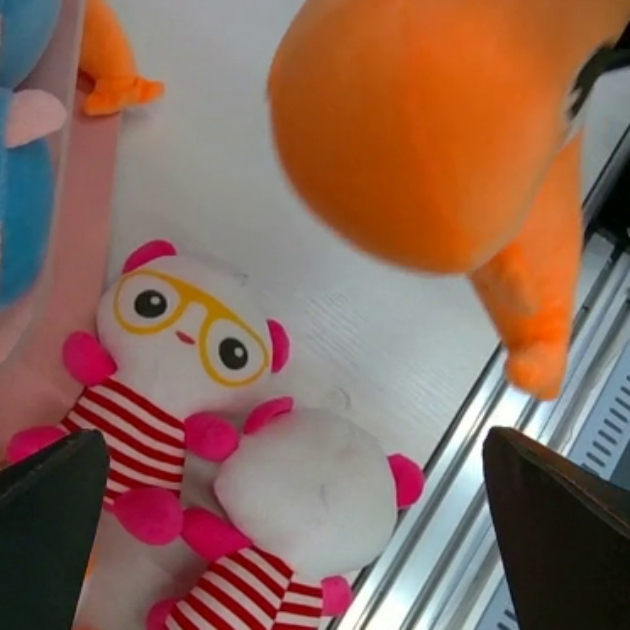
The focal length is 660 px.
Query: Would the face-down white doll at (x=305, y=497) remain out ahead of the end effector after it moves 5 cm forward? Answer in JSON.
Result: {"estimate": true}
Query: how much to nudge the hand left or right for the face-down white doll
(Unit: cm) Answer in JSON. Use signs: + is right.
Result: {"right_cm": 0.9}
